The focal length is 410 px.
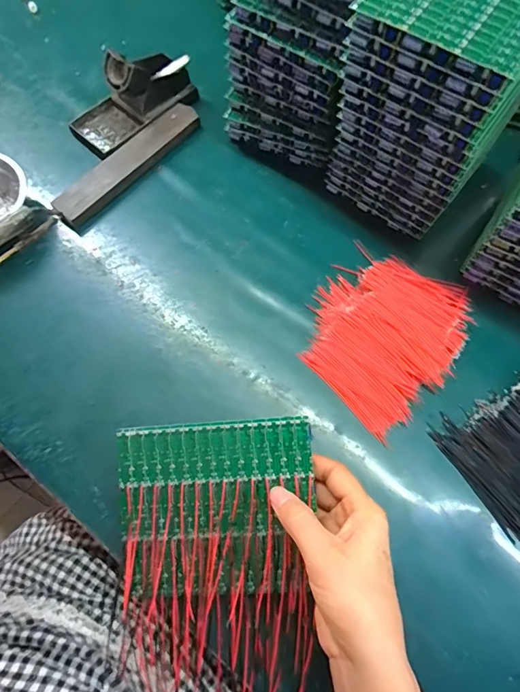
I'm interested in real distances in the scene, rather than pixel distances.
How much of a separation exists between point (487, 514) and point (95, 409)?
350 millimetres

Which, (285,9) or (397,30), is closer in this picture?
(397,30)

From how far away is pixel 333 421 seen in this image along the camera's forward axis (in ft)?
1.23

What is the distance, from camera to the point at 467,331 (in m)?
0.40

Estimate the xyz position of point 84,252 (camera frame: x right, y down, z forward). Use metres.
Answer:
(-0.187, -0.099, 0.436)

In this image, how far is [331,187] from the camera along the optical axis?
46.7 cm

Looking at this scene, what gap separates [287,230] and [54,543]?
404 millimetres

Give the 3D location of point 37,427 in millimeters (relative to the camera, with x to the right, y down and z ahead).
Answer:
(-199, 73, 367)

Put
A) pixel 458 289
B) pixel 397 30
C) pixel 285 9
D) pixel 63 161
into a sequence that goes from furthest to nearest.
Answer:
pixel 63 161 > pixel 458 289 > pixel 285 9 > pixel 397 30

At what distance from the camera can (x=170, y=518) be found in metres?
0.31

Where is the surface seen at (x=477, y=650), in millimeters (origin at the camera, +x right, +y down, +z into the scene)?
(162, 227, 307)

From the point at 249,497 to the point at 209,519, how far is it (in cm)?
3.4

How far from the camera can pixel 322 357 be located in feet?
1.29

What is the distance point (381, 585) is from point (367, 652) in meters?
0.04

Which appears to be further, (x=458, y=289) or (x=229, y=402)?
(x=458, y=289)

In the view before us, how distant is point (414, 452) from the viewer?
364mm

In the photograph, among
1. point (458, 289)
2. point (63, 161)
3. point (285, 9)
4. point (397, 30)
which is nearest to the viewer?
point (397, 30)

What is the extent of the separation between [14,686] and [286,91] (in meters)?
0.53

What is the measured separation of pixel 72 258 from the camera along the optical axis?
433 millimetres

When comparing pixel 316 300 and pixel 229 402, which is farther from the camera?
pixel 316 300

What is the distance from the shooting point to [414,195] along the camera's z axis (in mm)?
399

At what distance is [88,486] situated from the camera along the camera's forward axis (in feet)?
1.14

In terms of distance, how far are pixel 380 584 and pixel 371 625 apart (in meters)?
0.02
